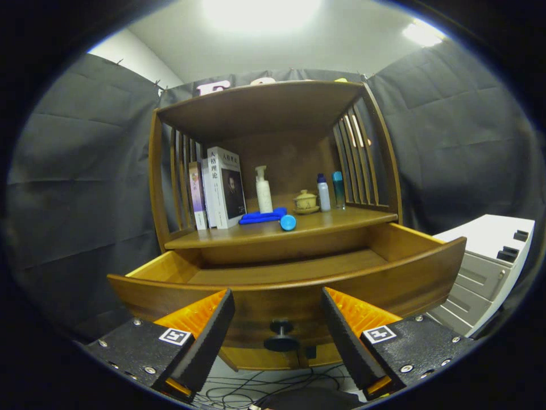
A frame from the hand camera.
Operator: Estimate the distance from the camera to the folded blue cloth at x=261, y=217.
Robot: Its depth is about 537 mm.
Operator: Estimate the distance from the camera to the small lidded cup at x=305, y=201.
Robot: Its depth is about 558 mm.
Operator: Estimate the distance from the camera to the white pump bottle at x=263, y=191.
Robot: Its depth is about 582 mm.
Operator: Estimate the distance from the camera to the spot at pixel x=404, y=210.
Robot: Its depth is about 1005 mm.
Operator: Estimate the distance from the camera to the spot at pixel x=389, y=180.
Robot: Its depth is about 349 mm.
Operator: Estimate the distance from the camera to the spot at pixel x=242, y=263.
Robot: Its depth is about 481 mm.
Operator: How far would I have to move to get from the white pump bottle at x=263, y=191 to the small lidded cup at x=305, y=201 in a straight line?
Robot: Approximately 136 mm.
